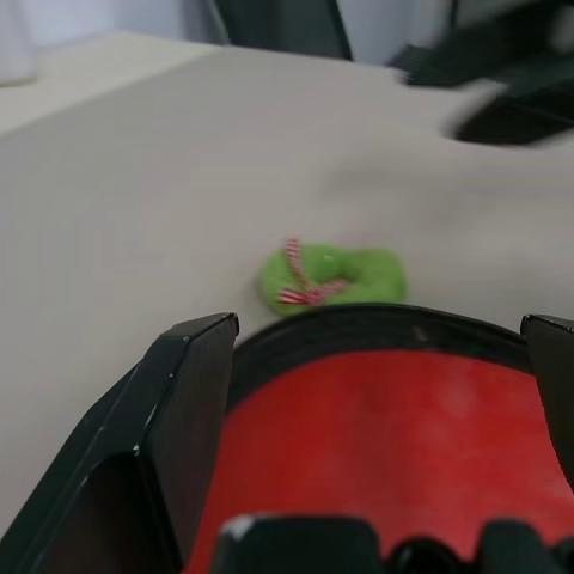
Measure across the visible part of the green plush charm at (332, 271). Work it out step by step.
Physical size ≈ 7.2 cm
Edges: (260, 280), (400, 264)
Apparent size = √((400 - 260)² + (280 - 264)²) = 141 px
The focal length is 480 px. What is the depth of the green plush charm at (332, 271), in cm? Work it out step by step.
Depth = focal length × physical size / apparent size = 480 × 7.2 / 141 = 24.5 cm
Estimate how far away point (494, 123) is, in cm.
14.8
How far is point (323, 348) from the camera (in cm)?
20.0
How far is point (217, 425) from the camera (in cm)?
8.5
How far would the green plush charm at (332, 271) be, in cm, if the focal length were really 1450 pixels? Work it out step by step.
Depth = focal length × physical size / apparent size = 1450 × 7.2 / 141 = 74.0 cm
